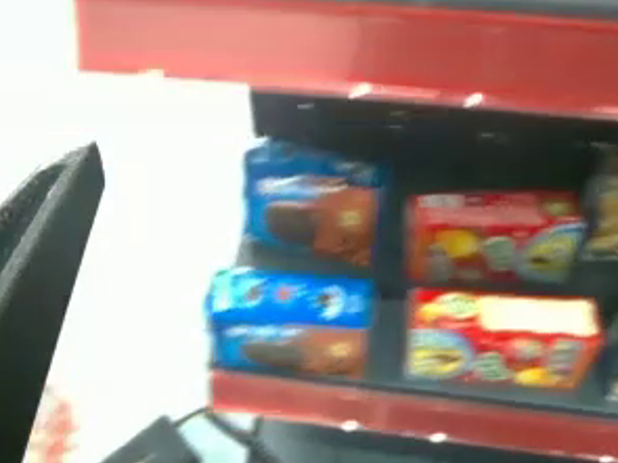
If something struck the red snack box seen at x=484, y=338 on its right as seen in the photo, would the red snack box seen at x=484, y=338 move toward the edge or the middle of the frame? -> the middle
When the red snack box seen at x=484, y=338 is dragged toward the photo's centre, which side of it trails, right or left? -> right
